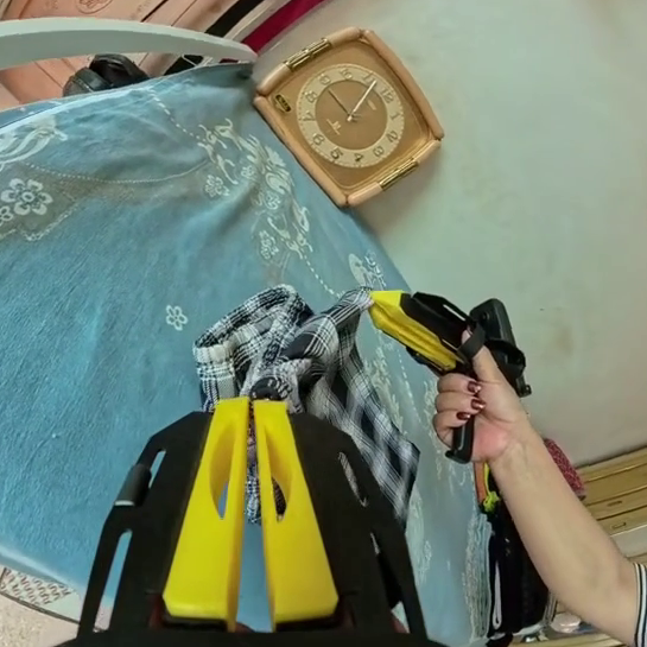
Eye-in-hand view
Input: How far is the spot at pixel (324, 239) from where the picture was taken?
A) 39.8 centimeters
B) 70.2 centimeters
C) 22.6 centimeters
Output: B
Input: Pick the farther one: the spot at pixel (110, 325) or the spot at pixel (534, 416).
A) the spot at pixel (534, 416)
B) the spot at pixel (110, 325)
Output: A
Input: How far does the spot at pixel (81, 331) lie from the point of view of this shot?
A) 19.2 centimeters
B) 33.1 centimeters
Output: A
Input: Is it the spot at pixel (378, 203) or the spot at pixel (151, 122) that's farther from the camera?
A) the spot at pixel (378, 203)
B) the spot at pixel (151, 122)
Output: A
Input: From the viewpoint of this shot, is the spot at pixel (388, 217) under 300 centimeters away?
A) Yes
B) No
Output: A
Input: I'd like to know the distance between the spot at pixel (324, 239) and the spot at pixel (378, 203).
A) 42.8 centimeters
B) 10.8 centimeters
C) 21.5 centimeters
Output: A
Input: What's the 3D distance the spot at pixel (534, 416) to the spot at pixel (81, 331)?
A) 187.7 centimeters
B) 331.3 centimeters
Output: A
